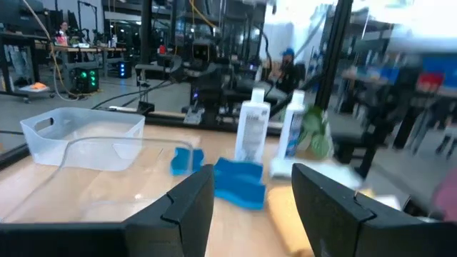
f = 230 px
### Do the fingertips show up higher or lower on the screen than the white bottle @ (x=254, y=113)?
Lower.

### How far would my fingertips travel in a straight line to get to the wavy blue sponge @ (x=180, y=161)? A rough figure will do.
0.40 m.

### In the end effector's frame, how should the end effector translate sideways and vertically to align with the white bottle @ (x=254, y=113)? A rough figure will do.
Right: 0.04 m, down: 0.08 m.

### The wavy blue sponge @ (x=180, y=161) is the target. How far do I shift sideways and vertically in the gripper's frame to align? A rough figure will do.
Left: 0.12 m, down: 0.17 m.

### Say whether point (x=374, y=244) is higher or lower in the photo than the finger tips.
Lower.

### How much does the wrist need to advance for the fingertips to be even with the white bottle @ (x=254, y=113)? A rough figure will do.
0.38 m.

